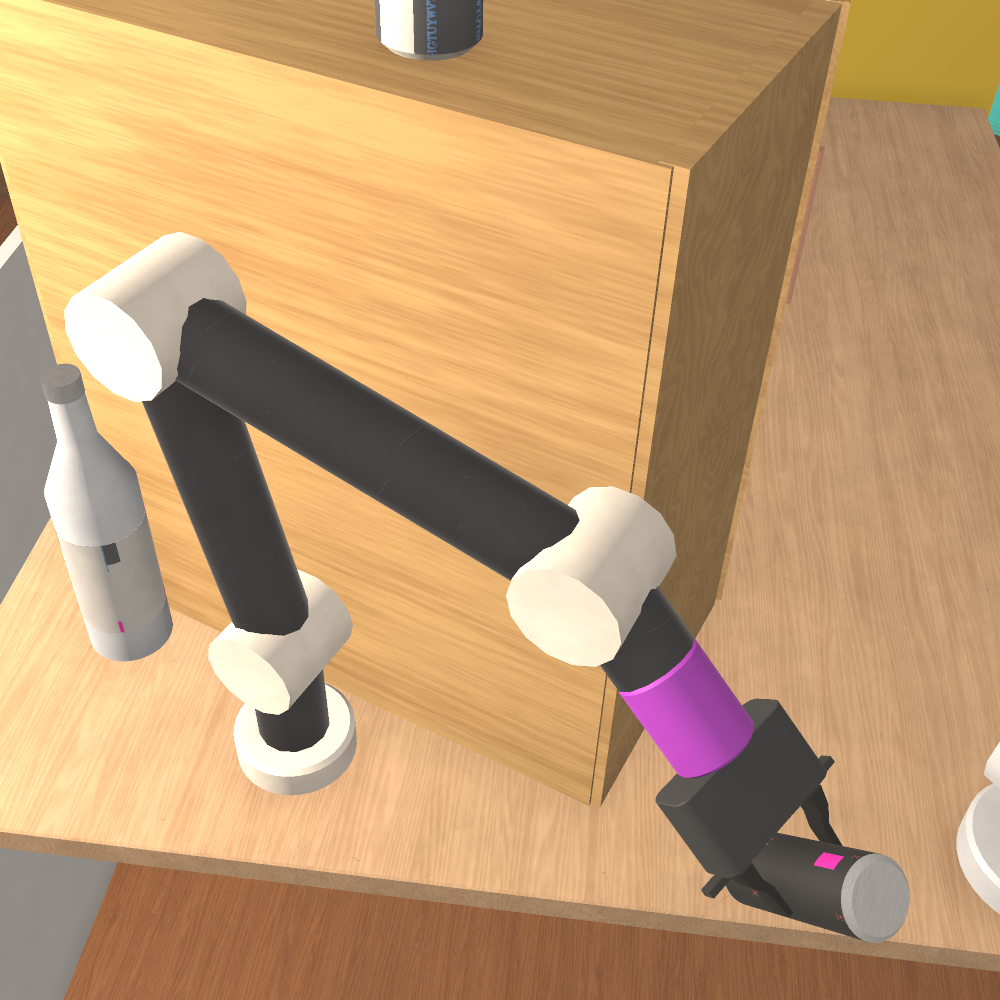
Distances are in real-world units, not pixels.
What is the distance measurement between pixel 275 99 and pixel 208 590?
1.716 ft

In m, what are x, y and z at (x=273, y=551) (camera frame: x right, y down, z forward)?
(-0.165, 0.038, 0.880)

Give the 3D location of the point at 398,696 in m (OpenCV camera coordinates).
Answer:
(-0.089, 0.172, 1.058)

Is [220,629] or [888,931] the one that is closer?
[888,931]

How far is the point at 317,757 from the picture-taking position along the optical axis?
1.002m

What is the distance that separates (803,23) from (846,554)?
0.618m

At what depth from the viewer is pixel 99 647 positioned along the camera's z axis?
3.649 ft

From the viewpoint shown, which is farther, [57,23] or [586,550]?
[57,23]

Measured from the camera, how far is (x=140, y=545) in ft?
3.429

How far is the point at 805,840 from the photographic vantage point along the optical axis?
0.803m

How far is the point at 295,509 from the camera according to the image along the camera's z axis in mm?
964

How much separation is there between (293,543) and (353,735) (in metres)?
0.174

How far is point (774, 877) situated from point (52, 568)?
768mm

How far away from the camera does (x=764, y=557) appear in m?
1.234

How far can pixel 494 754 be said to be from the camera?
103.8cm

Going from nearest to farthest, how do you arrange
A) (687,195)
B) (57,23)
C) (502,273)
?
(687,195)
(502,273)
(57,23)

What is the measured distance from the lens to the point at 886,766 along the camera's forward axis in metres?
1.050
